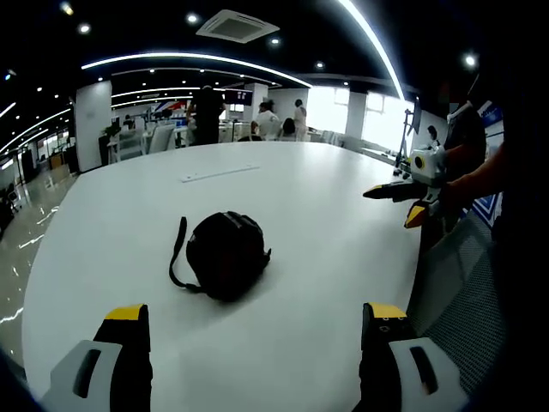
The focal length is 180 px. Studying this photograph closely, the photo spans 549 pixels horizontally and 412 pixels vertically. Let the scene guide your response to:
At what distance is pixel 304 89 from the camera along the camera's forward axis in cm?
481.4

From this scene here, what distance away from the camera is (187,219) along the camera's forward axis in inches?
12.67

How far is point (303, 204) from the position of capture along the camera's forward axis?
1.334 feet

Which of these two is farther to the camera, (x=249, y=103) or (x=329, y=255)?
(x=249, y=103)

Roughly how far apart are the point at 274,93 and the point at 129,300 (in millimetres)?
7186

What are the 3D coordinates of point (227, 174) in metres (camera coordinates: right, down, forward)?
(-0.120, -0.133, 0.544)

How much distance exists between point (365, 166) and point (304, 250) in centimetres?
87.2

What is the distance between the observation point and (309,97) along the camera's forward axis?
477.8 cm

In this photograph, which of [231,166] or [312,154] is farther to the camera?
[312,154]

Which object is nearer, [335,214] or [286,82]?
[335,214]

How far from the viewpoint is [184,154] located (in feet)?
2.58

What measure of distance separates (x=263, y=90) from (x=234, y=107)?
123.6 cm

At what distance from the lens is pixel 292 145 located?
1.14 meters

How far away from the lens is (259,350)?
0.467ft

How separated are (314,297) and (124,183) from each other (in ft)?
2.09

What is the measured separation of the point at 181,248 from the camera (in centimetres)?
25.5

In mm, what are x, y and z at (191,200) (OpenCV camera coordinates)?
(-169, -39, 386)

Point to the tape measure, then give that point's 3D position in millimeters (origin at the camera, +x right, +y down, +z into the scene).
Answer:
[227,254], at (-37, 36, 172)
